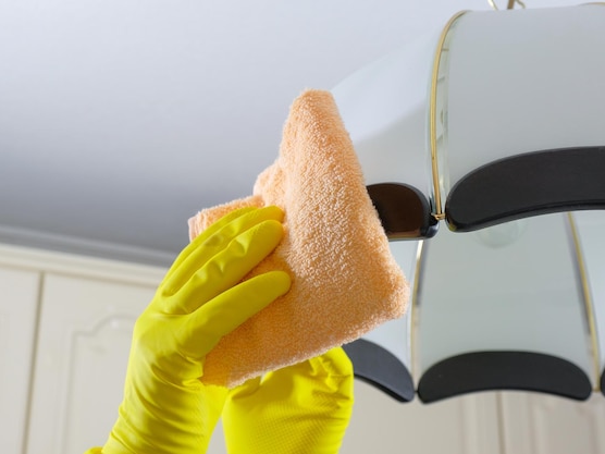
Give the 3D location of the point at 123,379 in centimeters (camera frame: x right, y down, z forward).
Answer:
(-38, 32, 171)

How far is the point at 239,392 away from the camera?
2.67 ft

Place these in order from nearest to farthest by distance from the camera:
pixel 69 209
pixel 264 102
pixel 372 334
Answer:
pixel 372 334, pixel 264 102, pixel 69 209

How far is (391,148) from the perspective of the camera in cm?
60

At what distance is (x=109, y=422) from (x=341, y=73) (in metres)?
0.86

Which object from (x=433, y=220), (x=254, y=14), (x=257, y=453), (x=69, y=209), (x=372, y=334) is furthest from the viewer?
(x=69, y=209)

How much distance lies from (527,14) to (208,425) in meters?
0.44

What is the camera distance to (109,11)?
1206mm

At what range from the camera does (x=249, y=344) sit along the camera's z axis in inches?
23.4

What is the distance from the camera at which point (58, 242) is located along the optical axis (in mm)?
2109

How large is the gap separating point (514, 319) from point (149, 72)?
754mm

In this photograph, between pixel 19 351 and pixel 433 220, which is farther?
pixel 19 351

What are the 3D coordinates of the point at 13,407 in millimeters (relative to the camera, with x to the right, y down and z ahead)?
(-566, 354, 1592)

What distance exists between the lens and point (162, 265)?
2268 mm

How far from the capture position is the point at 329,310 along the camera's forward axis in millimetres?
543

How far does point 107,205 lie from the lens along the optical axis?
193cm

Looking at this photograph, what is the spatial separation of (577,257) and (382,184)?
427 millimetres

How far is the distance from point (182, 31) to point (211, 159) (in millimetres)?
491

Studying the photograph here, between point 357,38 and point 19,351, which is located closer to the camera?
point 357,38

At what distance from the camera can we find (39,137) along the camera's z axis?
158cm

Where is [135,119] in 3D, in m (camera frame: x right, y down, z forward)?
(-0.31, -0.20, 1.52)

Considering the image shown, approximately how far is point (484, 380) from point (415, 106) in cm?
43
